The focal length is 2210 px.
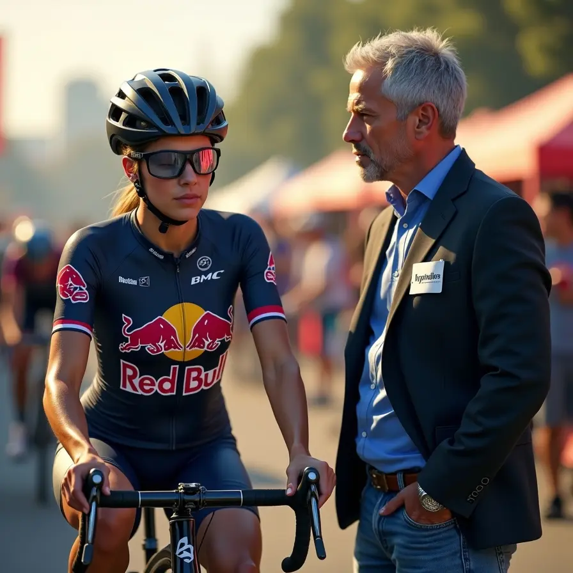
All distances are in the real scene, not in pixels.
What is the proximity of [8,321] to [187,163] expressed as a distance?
42.3 feet

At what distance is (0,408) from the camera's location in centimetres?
2914

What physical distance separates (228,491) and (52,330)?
1.13m

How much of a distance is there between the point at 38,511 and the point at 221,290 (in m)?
9.68

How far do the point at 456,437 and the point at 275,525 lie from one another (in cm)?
945

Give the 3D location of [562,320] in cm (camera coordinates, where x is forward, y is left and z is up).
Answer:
(1620, -203, -25)

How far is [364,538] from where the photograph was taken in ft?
24.3

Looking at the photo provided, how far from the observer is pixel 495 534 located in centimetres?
651

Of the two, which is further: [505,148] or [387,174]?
[505,148]

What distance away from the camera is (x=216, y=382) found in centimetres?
760

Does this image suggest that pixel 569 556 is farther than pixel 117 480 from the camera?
Yes

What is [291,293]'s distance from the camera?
3120 centimetres

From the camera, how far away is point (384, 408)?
23.2ft

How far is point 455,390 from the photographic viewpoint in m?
6.63

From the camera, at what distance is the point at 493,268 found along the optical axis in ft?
20.7

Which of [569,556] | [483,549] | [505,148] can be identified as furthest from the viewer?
[505,148]

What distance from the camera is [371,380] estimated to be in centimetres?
727

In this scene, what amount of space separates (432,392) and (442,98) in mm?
996

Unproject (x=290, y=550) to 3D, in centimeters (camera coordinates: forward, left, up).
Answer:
(1391, -2, -167)

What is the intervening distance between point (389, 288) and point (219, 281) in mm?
586

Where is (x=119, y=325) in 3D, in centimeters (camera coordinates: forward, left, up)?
(716, 54, -13)

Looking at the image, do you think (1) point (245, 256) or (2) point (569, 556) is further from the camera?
(2) point (569, 556)

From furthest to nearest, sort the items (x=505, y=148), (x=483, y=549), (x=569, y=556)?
(x=505, y=148) > (x=569, y=556) > (x=483, y=549)
